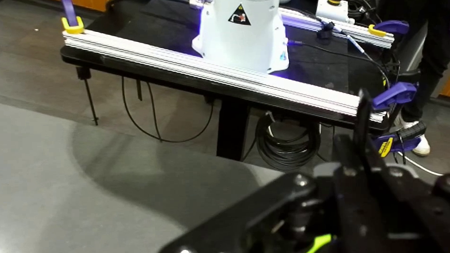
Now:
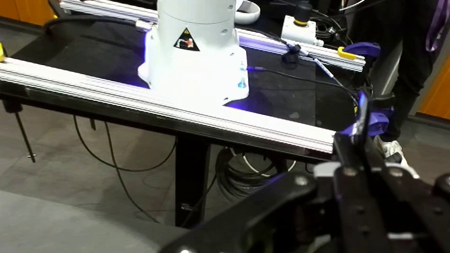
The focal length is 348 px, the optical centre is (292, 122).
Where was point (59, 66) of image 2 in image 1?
[128, 38]
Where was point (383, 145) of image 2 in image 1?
[405, 125]
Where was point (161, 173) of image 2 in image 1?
[195, 146]
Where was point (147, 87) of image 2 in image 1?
[202, 57]
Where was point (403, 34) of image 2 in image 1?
[428, 16]
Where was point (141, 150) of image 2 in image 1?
[175, 123]
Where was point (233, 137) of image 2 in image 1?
[276, 102]
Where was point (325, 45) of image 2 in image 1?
[355, 23]
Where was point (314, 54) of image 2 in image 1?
[346, 31]
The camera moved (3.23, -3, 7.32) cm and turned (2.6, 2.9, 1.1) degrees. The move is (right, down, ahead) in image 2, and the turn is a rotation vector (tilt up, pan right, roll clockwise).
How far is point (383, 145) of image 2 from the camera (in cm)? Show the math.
In image 1: (405, 125)
Lens distortion: small
With the camera's turn undone = (405, 125) rotated by (-2.6, -2.9, -1.1) degrees = (386, 139)
Parallax in y = 139 - 145 = -6 px, too small to triangulate
Estimated depth ~ 194.4 cm
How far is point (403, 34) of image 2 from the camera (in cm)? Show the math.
In image 1: (428, 16)
Lens distortion: small
With the camera's turn undone = (428, 16) rotated by (-2.6, -2.9, -1.1) degrees = (405, 32)
Parallax in x = 405 - 403 = 2 px, too small to triangulate
Estimated depth ~ 162.5 cm
